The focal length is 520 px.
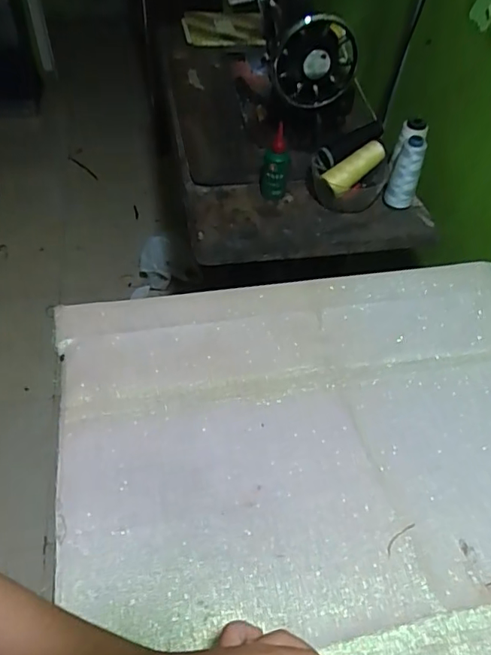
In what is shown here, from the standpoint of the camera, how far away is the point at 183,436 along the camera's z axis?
56.6 cm

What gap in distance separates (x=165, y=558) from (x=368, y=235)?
53.7 cm

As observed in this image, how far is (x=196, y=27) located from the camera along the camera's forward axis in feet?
3.65

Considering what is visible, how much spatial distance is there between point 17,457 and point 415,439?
1070mm

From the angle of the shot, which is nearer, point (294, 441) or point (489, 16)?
point (294, 441)

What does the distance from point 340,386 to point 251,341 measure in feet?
0.40

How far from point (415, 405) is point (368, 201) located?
13.86 inches

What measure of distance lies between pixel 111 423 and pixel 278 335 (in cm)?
22.5

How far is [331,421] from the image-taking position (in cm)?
58.2

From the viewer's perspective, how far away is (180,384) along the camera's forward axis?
1.992 feet

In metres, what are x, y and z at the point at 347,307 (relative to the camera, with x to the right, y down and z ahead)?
(0.132, -0.025, 0.674)

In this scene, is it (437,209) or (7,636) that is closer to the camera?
(7,636)

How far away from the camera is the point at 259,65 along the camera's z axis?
3.322 ft

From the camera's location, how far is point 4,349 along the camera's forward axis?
1539mm

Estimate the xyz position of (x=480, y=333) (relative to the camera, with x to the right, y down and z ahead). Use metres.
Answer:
(0.296, 0.008, 0.657)

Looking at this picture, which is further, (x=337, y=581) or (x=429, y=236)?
(x=429, y=236)

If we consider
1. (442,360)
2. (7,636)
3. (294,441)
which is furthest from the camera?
(442,360)

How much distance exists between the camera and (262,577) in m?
0.47

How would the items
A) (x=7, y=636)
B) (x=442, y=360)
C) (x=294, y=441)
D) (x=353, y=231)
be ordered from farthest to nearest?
(x=353, y=231)
(x=442, y=360)
(x=294, y=441)
(x=7, y=636)

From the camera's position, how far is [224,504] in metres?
0.51

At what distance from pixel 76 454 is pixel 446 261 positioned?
567 mm

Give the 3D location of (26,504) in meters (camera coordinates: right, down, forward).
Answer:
(-0.515, 0.416, 1.227)

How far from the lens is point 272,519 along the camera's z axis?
1.661 feet
